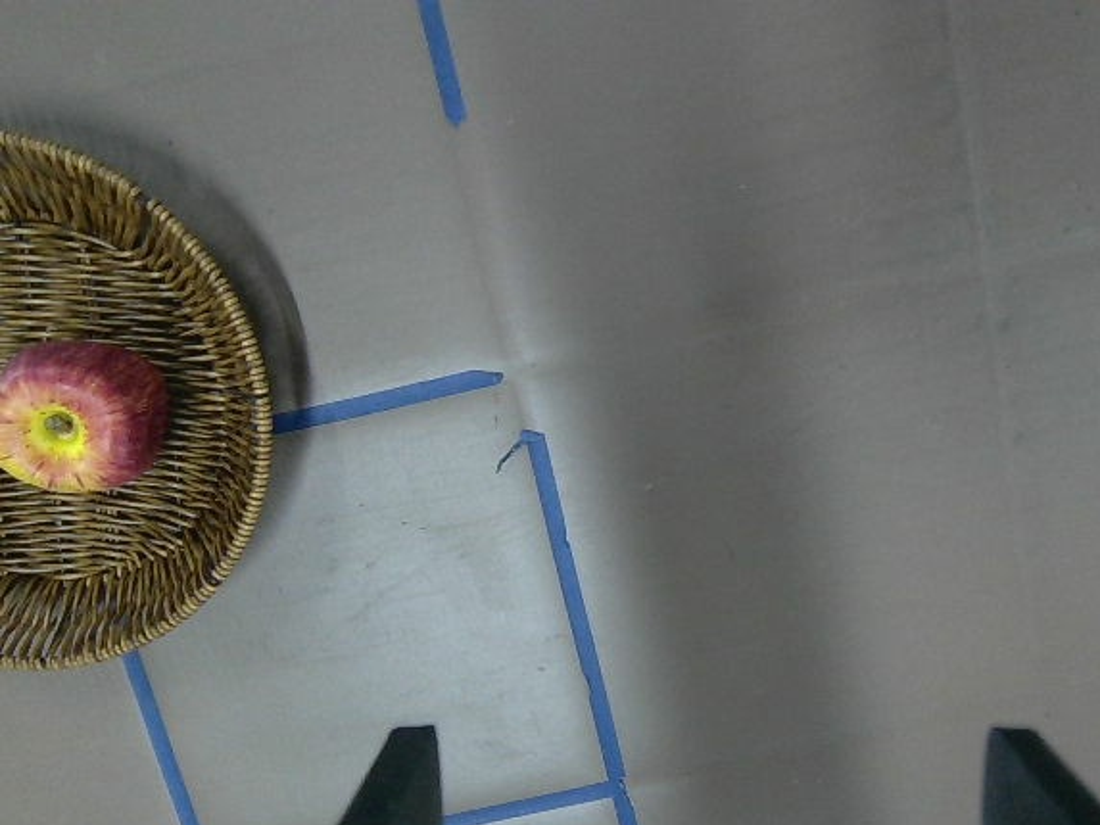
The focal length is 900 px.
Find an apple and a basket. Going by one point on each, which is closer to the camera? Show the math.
Apple: pixel (83, 403), depth ≈ 38.6 cm
Basket: pixel (104, 570), depth ≈ 45.6 cm
Comparison: 38.6 < 45.6
Closer: apple
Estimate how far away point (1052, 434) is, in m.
0.459
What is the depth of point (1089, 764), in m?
0.496
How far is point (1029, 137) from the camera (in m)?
0.427
